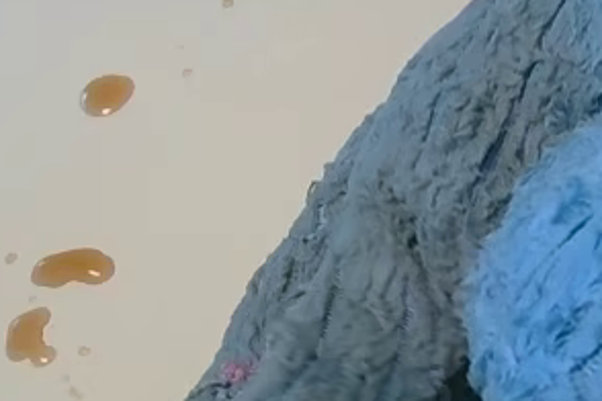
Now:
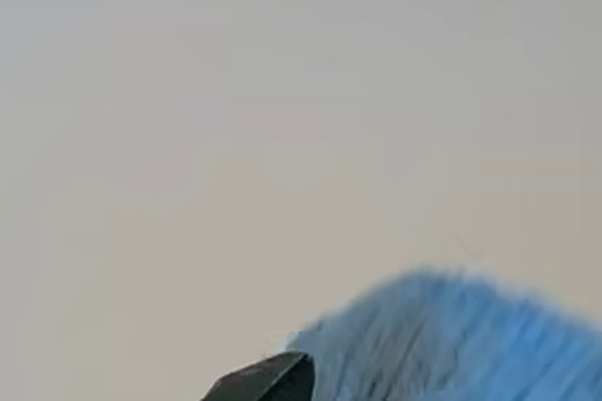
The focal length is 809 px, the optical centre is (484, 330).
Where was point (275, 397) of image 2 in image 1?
on the gripper
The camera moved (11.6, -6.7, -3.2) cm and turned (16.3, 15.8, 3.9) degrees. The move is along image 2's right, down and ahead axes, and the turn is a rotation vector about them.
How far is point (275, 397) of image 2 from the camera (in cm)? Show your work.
Match in image 1: it moves with the camera, so can't triangulate
Depth ≈ 10.7 cm
